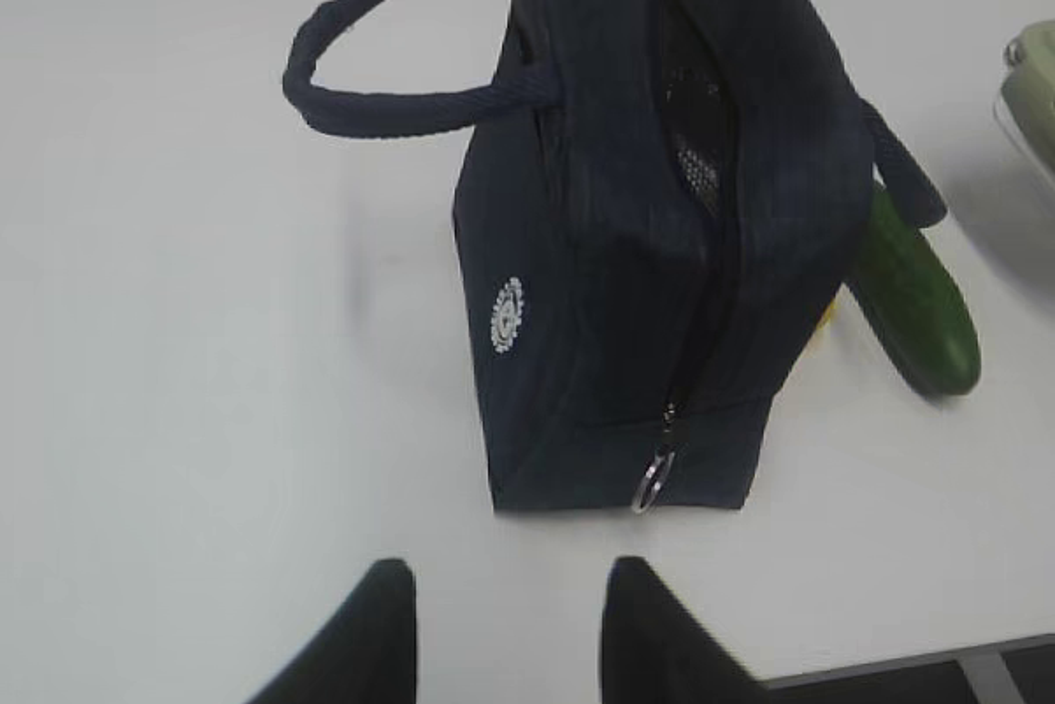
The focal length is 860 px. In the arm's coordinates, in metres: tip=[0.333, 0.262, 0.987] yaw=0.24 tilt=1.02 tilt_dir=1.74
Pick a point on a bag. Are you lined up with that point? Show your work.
Bag: at (662, 201)
Where the gripper would land if lowered vertically: below the picture
Error right in the picture ≈ 0.062 m
Error up in the picture ≈ 0.181 m
Picture right, in the arm's axes = (cos(yaw), sin(yaw)) = (cos(0.24), sin(0.24)) = (0.971, 0.238)
Picture up, in the arm's axes = (-sin(yaw), cos(yaw)) = (-0.238, 0.971)
Move = error right × picture right + error up × picture up = 0.062 × (0.971, 0.238) + 0.181 × (-0.238, 0.971) = (0.017, 0.191) m
New position = tip + move = (0.333, 0.262) + (0.017, 0.191) = (0.350, 0.453) m
Distance to move = √(0.017² + 0.191²) = 0.192 m
Lined up (within 0.02 m)? 0.192 ≥ 0.02, so no
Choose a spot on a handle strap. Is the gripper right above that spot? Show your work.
Handle strap: at (336, 113)
Where the gripper would land if lowered vertically: below the picture
Error right in the picture ≈ -0.053 m
Error up in the picture ≈ 0.233 m
Picture right, in the arm's axes = (cos(yaw), sin(yaw)) = (cos(0.24), sin(0.24)) = (0.971, 0.238)
Picture up, in the arm's axes = (-sin(yaw), cos(yaw)) = (-0.238, 0.971)
Move = error right × picture right + error up × picture up = -0.053 × (0.971, 0.238) + 0.233 × (-0.238, 0.971) = (-0.107, 0.214) m
New position = tip + move = (0.333, 0.262) + (-0.107, 0.214) = (0.226, 0.476) m
Distance to move = √((-0.107)² + 0.214²) = 0.239 m
Lined up (within 0.02 m)? 0.239 ≥ 0.02, so no
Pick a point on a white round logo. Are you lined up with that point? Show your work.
White round logo: at (506, 316)
Where the gripper would land if lowered vertically: below the picture
Error right in the picture ≈ 0.023 m
Error up in the picture ≈ 0.218 m
Picture right, in the arm's axes = (cos(yaw), sin(yaw)) = (cos(0.24), sin(0.24)) = (0.971, 0.238)
Picture up, in the arm's axes = (-sin(yaw), cos(yaw)) = (-0.238, 0.971)
Move = error right × picture right + error up × picture up = 0.023 × (0.971, 0.238) + 0.218 × (-0.238, 0.971) = (-0.030, 0.217) m
New position = tip + move = (0.333, 0.262) + (-0.030, 0.217) = (0.303, 0.479) m
Distance to move = √((-0.030)² + 0.217²) = 0.219 m
Lined up (within 0.02 m)? 0.219 ≥ 0.02, so no
